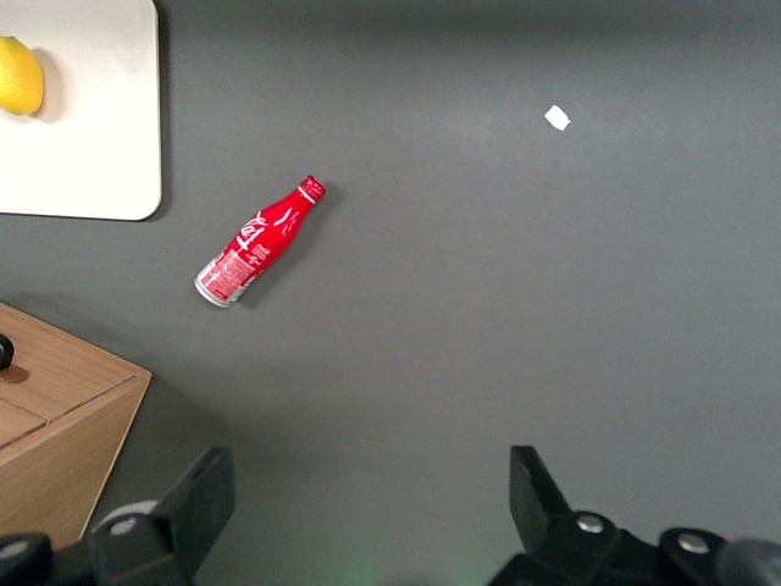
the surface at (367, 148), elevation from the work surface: 0.000 metres
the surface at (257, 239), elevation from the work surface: 0.050 metres
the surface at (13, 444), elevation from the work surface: 0.211 metres
